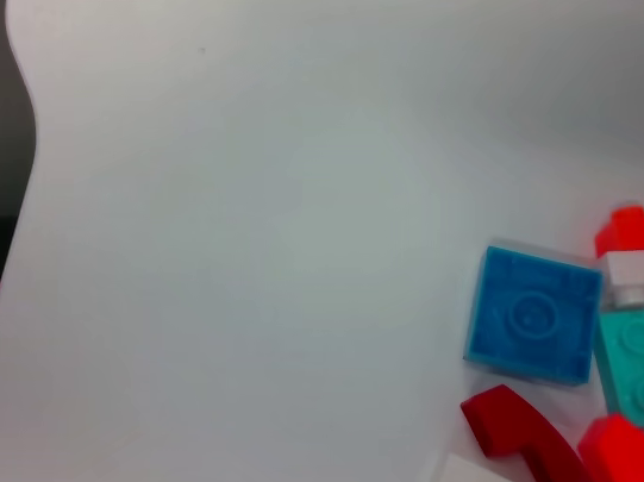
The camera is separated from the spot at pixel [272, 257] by 21.6 cm.
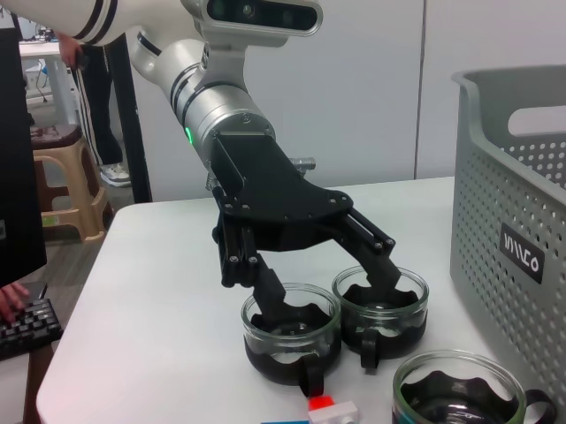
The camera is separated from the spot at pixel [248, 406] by 38.0 cm.
